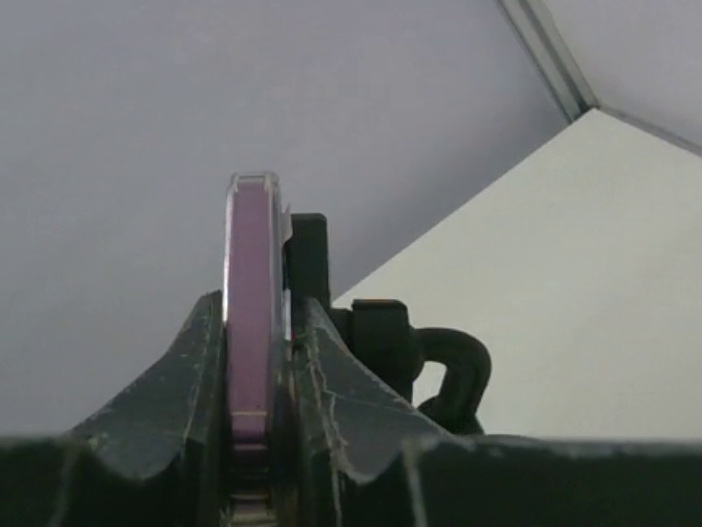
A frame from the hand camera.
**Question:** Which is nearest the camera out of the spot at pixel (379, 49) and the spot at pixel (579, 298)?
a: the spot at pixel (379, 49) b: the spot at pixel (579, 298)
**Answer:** b

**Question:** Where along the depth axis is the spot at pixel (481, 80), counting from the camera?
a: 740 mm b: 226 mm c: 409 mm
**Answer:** a

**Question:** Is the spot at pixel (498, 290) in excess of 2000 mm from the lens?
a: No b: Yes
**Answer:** a

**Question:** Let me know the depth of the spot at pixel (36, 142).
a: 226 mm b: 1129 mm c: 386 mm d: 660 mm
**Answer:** d

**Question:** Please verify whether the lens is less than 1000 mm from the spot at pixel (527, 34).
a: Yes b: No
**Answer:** a

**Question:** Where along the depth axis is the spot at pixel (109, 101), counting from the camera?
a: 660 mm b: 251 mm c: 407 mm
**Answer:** a

